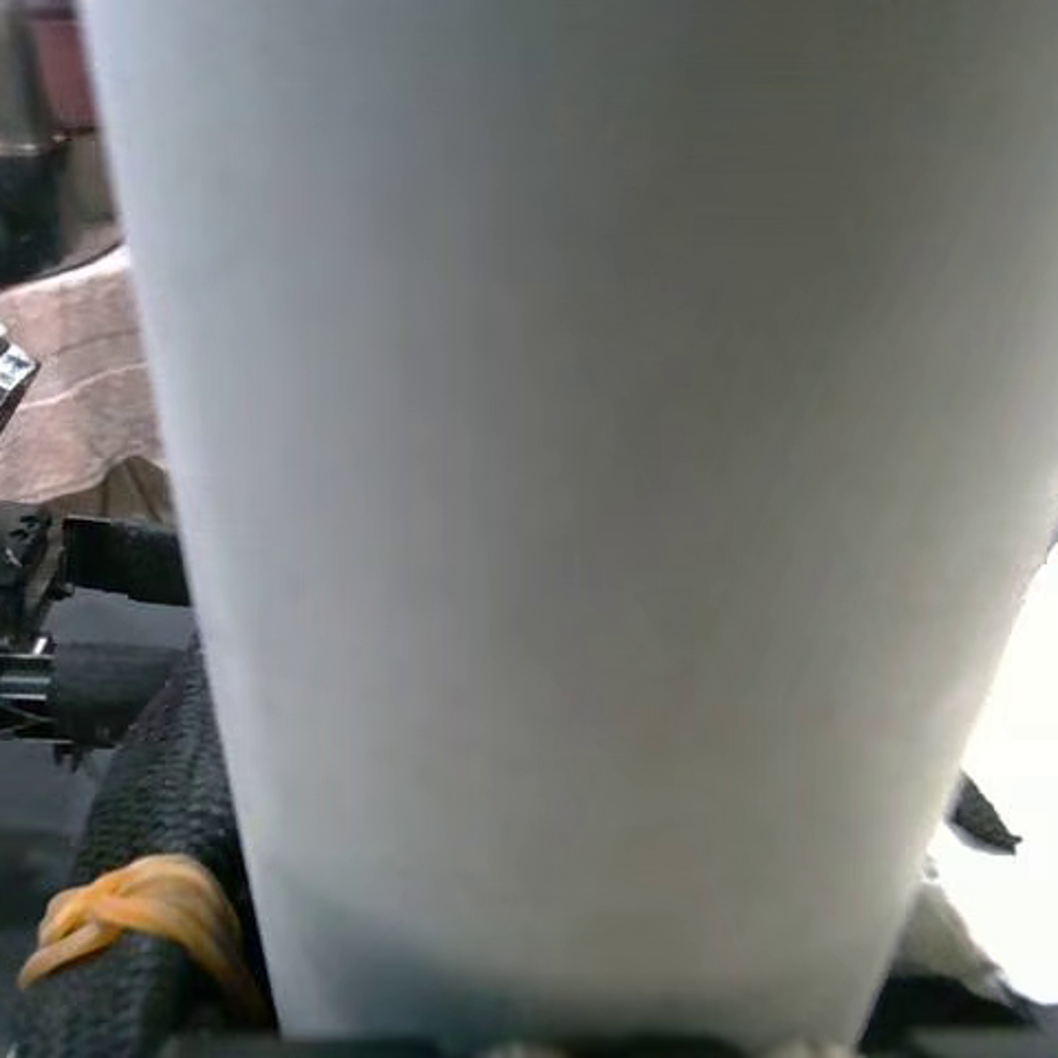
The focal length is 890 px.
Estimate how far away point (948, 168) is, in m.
0.037
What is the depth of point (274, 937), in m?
0.068
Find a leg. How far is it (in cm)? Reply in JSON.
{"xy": [591, 508], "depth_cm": 4.3}
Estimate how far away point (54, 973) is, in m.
0.063
